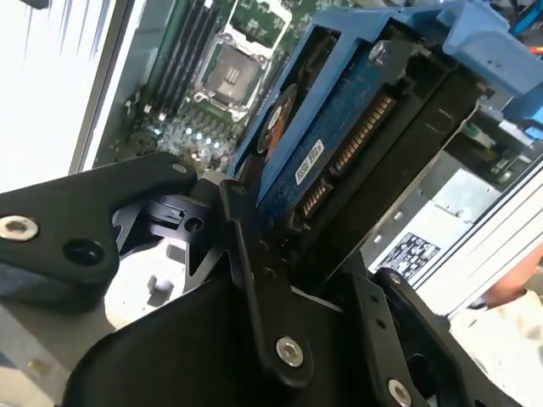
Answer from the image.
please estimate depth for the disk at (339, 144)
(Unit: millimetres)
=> Somewhere near 90 millimetres.
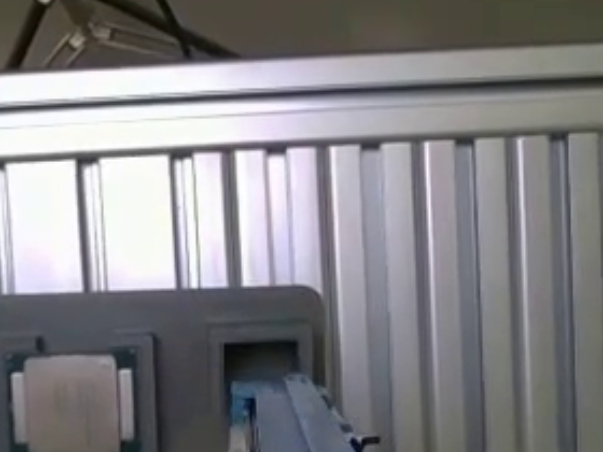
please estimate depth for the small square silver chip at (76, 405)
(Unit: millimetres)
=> Somewhere near 326 millimetres.
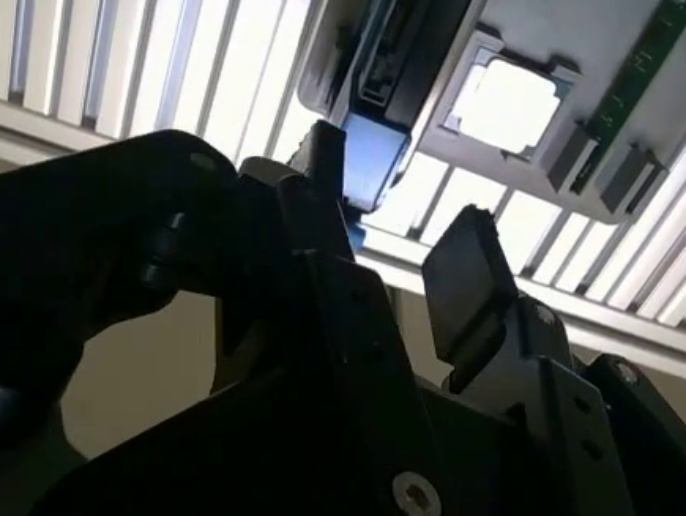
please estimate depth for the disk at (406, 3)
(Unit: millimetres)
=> Somewhere near 167 millimetres.
